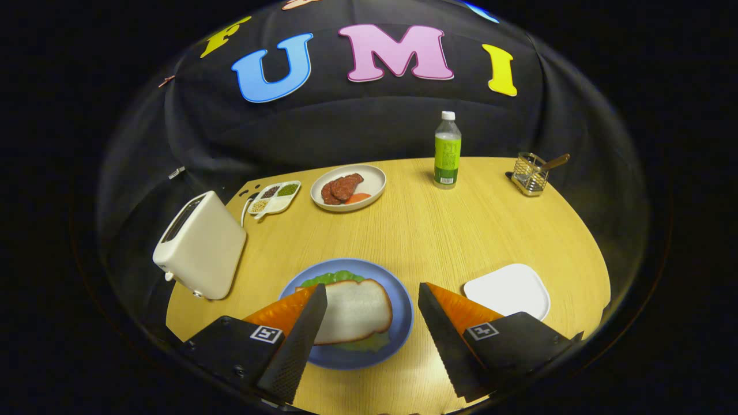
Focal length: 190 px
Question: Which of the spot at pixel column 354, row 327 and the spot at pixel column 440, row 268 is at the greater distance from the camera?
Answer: The spot at pixel column 440, row 268.

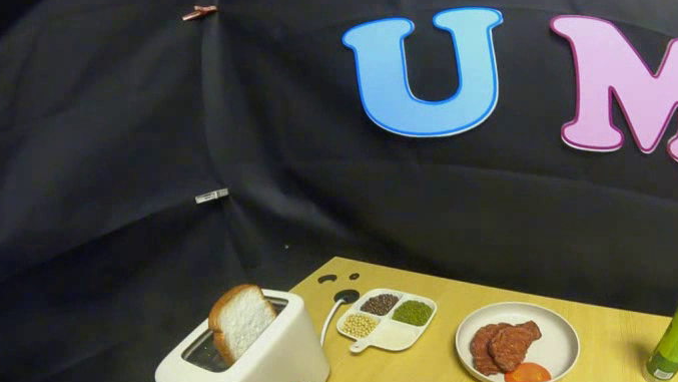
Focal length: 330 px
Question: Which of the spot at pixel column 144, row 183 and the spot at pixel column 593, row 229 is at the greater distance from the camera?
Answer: The spot at pixel column 144, row 183.

